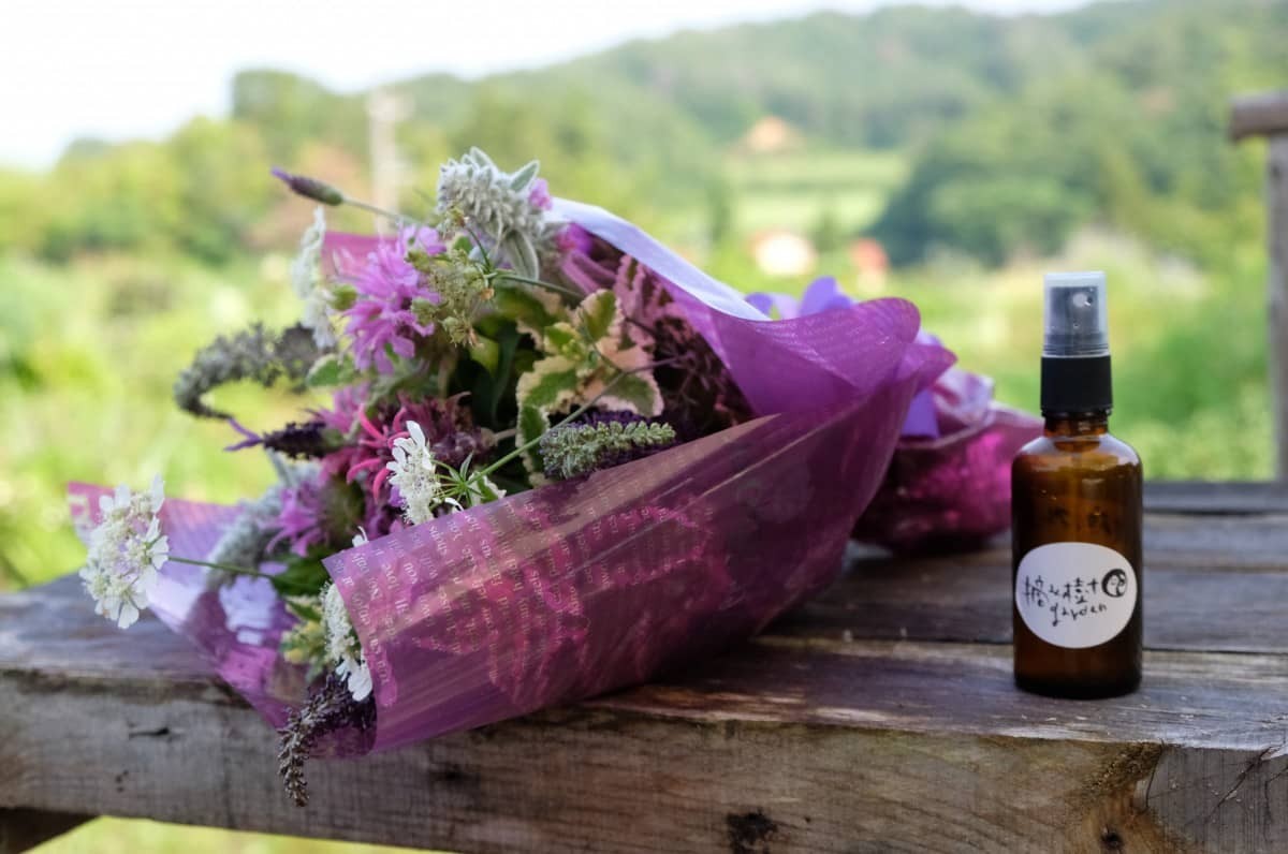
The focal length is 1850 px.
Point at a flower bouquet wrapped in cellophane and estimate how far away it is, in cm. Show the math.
Pixel: (535, 467)
Opposite edges: (90, 557), (979, 383)
Apparent size = √((979 − 90)² + (557 − 383)²) = 906 px
Actual size ≈ 26.9 cm
Depth = focal length × actual size ÷ apparent size = 1850 × 26.9 ÷ 906 = 54.9 cm
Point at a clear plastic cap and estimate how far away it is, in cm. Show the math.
Pixel: (1076, 314)
Opposite edges: (1076, 274), (1076, 355)
Apparent size = 355 − 274 = 81 px
Actual size ≈ 2.3 cm
Depth = focal length × actual size ÷ apparent size = 1850 × 2.3 ÷ 81 = 52.5 cm
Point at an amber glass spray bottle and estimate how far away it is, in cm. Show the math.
Pixel: (1077, 513)
Opposite edges: (1073, 274), (1077, 694)
Apparent size = √((1077 − 1073)² + (694 − 274)²) = 420 px
Actual size ≈ 12.0 cm
Depth = focal length × actual size ÷ apparent size = 1850 × 12.0 ÷ 420 = 52.9 cm
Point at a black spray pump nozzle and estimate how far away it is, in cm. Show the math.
Pixel: (1076, 344)
Opposite edges: (1076, 274), (1076, 412)
Apparent size = 412 − 274 = 138 px
Actual size ≈ 3.9 cm
Depth = focal length × actual size ÷ apparent size = 1850 × 3.9 ÷ 138 = 52.3 cm
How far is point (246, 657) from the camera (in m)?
0.58
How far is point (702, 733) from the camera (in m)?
0.53
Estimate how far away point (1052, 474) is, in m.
0.53
